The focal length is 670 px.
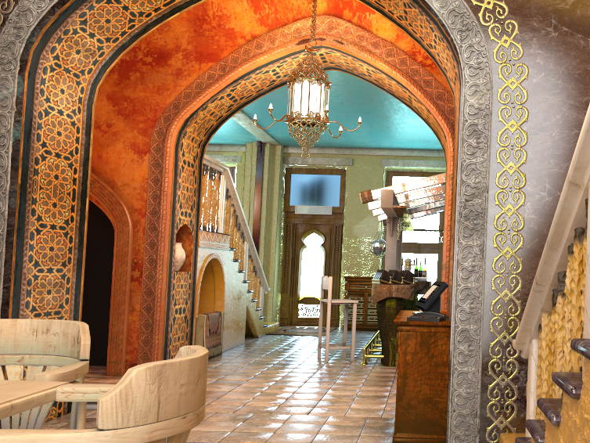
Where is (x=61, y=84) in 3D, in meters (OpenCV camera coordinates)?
(-2.06, -1.22, 6.55)

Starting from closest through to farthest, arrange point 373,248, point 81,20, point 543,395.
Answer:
1. point 543,395
2. point 81,20
3. point 373,248

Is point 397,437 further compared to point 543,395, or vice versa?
point 397,437

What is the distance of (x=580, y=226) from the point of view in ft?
9.73

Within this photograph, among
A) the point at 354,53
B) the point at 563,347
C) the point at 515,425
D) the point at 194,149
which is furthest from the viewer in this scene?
the point at 194,149

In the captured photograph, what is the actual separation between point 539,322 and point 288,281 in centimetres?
1310

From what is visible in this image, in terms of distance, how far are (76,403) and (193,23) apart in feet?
22.4

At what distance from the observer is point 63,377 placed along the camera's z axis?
2.86 meters

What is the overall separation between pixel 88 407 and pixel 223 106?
24.9ft

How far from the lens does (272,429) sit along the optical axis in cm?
603

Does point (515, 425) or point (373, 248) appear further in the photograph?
point (373, 248)

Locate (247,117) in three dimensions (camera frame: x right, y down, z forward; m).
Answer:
(-0.92, -2.05, 13.76)

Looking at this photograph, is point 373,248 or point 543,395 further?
point 373,248

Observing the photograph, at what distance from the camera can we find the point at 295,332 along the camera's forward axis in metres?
15.1

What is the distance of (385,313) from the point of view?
32.4 ft

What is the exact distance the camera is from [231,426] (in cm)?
616

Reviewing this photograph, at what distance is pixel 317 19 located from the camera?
28.6 ft

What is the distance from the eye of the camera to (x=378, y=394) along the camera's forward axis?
7618 mm

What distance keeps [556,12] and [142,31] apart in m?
4.00

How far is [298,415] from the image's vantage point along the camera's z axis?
6565 millimetres

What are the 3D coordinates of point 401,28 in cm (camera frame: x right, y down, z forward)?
(102, -191, 658)

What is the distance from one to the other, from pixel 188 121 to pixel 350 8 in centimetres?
260

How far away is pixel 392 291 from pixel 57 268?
187 inches
